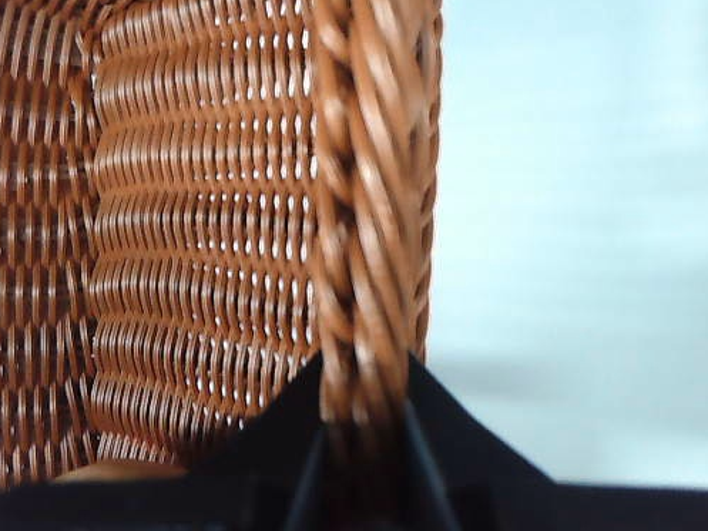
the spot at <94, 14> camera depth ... 233 millimeters
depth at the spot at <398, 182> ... 97 millimeters
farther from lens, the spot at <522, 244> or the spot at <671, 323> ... The spot at <522, 244>
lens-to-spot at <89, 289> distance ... 245 millimeters
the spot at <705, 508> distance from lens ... 57 millimeters
